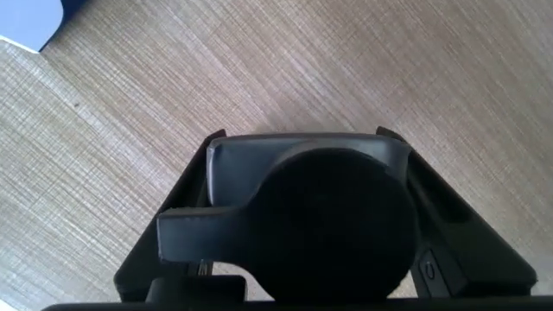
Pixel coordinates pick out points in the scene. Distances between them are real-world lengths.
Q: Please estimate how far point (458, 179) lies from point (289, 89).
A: 134 mm
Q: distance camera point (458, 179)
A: 194 mm
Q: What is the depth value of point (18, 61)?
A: 157 mm
